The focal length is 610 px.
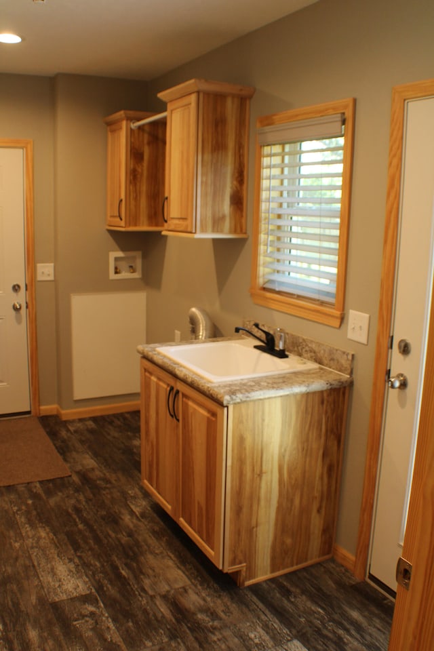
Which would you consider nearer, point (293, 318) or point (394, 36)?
point (394, 36)

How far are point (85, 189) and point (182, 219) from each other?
1.45 meters

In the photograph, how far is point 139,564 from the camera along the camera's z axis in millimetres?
2789

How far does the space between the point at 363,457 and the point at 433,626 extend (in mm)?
1672

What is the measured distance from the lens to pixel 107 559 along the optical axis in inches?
111

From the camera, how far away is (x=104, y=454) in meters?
4.03

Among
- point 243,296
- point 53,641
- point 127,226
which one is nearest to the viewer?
point 53,641

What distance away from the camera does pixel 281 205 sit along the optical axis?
124 inches

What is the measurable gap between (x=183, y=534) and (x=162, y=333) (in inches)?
73.6

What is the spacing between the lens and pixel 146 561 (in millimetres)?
2818

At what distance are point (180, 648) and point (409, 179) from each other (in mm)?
1960

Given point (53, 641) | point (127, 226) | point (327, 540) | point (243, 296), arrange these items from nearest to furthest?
point (53, 641) < point (327, 540) < point (243, 296) < point (127, 226)

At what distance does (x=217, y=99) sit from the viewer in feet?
10.4

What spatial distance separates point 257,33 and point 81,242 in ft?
6.71

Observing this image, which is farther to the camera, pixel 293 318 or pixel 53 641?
pixel 293 318

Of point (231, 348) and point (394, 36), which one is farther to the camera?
point (231, 348)

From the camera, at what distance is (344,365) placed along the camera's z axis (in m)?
2.70

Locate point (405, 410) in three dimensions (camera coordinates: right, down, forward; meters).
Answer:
(0.75, 0.34, 2.42)

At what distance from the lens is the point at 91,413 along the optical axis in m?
4.77

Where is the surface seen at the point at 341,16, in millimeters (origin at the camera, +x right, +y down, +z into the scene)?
(531, -1318, 2586)

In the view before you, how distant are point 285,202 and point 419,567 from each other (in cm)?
227

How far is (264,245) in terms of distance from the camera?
3.29 meters

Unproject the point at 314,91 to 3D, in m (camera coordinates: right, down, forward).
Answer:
(0.45, -1.07, 2.77)
